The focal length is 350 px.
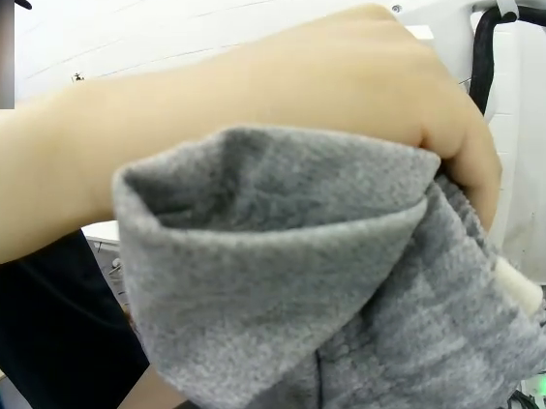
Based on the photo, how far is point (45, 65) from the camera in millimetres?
1654

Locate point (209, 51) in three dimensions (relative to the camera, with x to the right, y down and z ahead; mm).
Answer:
(-261, -626, 1328)

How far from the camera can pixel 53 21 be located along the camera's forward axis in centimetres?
148.9

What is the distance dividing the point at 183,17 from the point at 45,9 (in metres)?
1.00

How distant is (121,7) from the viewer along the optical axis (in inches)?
52.62

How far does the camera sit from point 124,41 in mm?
1418

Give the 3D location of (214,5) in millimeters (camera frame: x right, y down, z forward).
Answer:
(-234, -790, 1223)

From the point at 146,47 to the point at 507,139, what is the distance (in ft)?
5.25

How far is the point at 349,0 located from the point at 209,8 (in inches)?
21.65

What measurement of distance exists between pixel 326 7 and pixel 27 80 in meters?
1.89

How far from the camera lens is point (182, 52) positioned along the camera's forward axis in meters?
1.36

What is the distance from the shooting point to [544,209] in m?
1.24

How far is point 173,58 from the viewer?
1.39m

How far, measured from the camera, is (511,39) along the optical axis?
1.00m

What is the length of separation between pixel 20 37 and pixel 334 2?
1.91 meters

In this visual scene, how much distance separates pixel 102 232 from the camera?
1162 millimetres

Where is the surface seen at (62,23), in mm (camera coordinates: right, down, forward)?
(-1145, -982, 1479)

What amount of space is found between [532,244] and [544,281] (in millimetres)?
266
